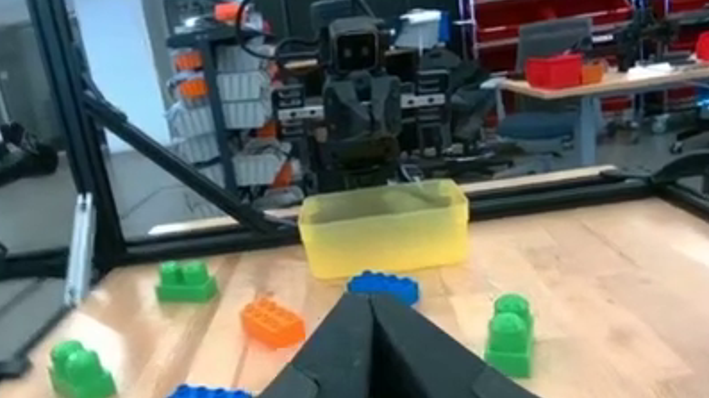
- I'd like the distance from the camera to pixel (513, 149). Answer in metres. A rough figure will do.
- 3.5 m
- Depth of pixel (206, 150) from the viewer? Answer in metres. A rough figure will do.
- 2.7 m
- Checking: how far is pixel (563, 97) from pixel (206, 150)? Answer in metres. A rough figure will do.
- 1.6 m
